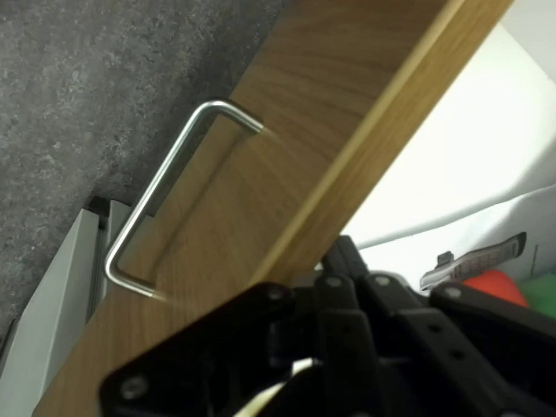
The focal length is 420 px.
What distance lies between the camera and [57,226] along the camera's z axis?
0.975 meters

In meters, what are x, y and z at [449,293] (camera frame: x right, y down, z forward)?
(0.048, 0.024, 0.123)

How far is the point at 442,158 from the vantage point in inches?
12.01

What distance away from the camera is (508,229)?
1.169ft

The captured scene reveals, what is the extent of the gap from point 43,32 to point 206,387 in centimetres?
93.4

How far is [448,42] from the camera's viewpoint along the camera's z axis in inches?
5.22

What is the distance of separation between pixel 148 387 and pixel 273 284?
0.047 m

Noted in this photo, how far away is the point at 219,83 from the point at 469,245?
73.6 cm

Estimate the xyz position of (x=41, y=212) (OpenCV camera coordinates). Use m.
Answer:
(-0.547, 0.009, 0.952)

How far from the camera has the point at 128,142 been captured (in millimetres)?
947

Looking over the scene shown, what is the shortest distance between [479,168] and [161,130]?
773 millimetres

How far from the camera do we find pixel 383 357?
0.362 feet

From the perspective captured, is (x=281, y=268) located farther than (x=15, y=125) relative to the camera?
No

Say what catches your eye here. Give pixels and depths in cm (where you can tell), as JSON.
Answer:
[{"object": "silver bar handle", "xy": [165, 164]}, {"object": "printed sheet", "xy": [481, 231], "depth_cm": 34.9}]

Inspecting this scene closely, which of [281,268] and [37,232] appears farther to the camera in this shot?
[37,232]

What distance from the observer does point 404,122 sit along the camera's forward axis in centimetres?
13.9

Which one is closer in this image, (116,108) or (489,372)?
(489,372)

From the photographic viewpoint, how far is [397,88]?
13.5 centimetres
